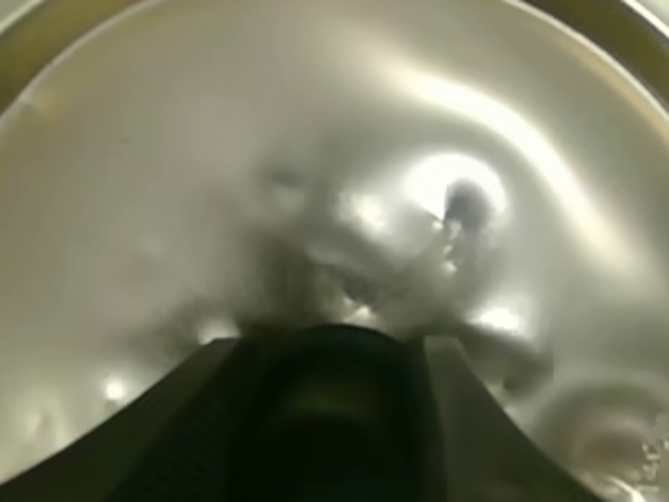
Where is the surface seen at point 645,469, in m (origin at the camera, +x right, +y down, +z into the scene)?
(0.052, 0.036, 0.143)

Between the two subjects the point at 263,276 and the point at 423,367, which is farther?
the point at 263,276

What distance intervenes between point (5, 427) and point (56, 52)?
0.207ft

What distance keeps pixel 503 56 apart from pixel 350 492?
0.070 metres

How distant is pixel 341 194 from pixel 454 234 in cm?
2.0

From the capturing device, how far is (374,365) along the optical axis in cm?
12.9

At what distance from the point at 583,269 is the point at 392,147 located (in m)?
0.037

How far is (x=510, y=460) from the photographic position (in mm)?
86

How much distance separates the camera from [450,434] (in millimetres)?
93

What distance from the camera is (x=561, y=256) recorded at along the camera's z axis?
0.459 ft

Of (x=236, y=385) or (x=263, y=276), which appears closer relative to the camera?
(x=236, y=385)

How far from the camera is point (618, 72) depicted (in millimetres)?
134

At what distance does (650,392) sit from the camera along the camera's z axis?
5.58 inches

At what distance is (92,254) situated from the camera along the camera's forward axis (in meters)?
0.148

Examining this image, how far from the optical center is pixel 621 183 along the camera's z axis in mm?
137

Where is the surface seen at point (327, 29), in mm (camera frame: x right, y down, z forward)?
(-1, -36, 137)

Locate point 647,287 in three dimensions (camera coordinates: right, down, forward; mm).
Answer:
(51, 6, 139)

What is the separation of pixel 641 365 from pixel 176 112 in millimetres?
87

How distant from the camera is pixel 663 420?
5.59 inches

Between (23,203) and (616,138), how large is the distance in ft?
0.322
